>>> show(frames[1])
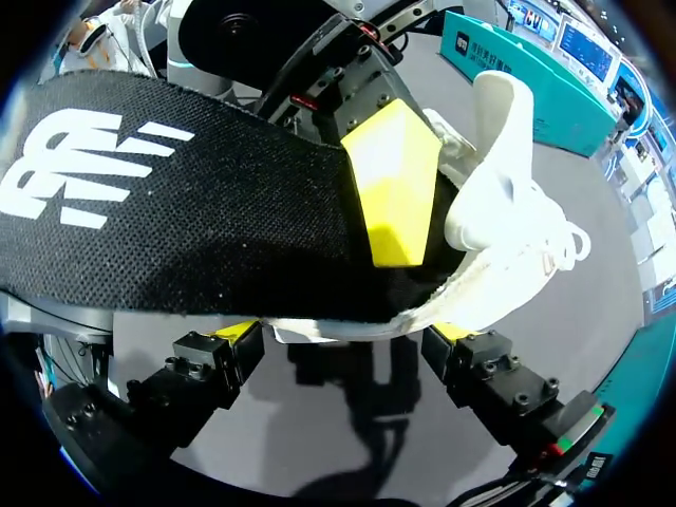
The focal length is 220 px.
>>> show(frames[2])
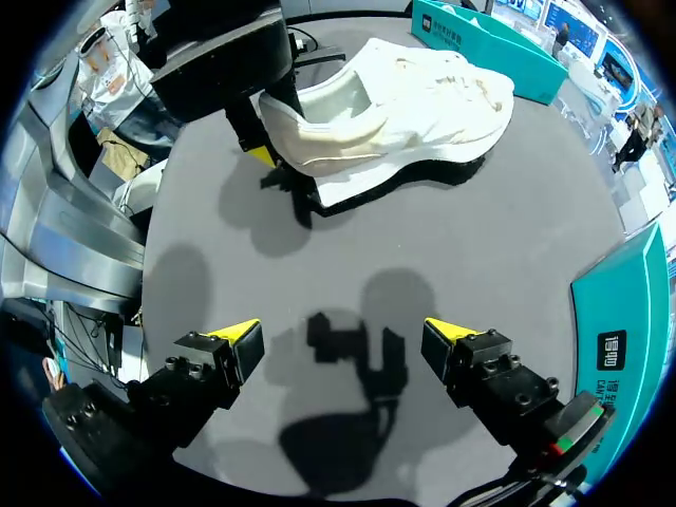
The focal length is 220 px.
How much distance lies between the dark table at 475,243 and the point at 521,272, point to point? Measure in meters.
roughly 0.074 metres
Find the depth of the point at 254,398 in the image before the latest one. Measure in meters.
0.145 metres, roughly.
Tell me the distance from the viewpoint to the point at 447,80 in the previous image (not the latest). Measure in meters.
Roughly 0.316 metres.
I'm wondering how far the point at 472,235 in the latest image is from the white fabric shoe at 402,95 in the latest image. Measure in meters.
About 0.167 metres apart.
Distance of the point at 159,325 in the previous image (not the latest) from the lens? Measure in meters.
Close to 0.170 metres.
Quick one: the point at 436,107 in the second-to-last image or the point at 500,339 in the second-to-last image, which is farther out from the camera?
Probably the point at 436,107 in the second-to-last image.
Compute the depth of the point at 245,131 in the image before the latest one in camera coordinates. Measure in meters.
That's 0.045 metres.
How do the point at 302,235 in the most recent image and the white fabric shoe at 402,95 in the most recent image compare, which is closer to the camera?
It's the white fabric shoe at 402,95 in the most recent image.
